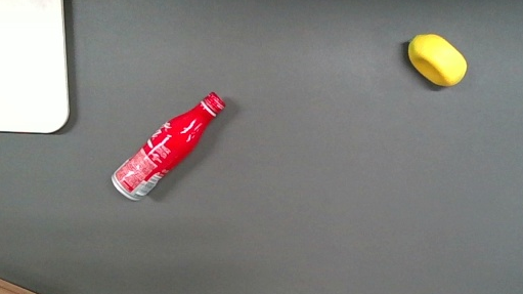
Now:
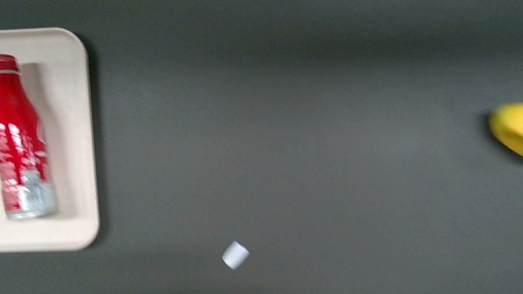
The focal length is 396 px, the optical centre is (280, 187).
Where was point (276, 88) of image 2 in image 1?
[228, 5]
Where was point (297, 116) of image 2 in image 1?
[244, 31]
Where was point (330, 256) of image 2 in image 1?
[264, 155]
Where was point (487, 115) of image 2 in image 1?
[407, 44]
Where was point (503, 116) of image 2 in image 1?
[416, 44]
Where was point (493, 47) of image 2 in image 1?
out of view
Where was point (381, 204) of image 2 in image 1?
[310, 114]
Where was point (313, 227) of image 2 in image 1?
[252, 130]
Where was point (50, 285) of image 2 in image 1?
[24, 163]
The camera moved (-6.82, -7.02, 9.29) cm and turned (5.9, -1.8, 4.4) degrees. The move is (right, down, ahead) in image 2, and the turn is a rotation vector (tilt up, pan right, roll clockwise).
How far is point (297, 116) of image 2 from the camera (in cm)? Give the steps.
Match in image 1: (244, 31)
Lens distortion: small
Corrected for the turn = (244, 31) rotated by (-5.9, 1.8, -4.4) degrees = (248, 79)
Shift in x = 248 - 297 = -49 px
Pixels from centre = 248 - 280 = -32 px
Depth = (focal length * move right - pixels from centre * move ahead) / shift = (396 * (-6.82) - (-32) * 9.29) / (-49) = (-2700.72 - (-297.28)) / (-49) = -2403.44 / (-49) = 49.0 cm
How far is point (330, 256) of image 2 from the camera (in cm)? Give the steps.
Match in image 1: (264, 155)
Lens distortion: small
Corrected for the turn = (264, 155) rotated by (-5.9, 1.8, -4.4) degrees = (276, 197)
Shift in y = 197 - 256 = -59 px
Pixels from centre = 197 - 187 = 10 px
Depth = (focal length * move down - pixels from centre * move ahead) / shift = (396 * (-7.02) - 10 * 9.29) / (-59) = (-2779.92 - 92.9) / (-59) = -2872.82 / (-59) = 48.7 cm
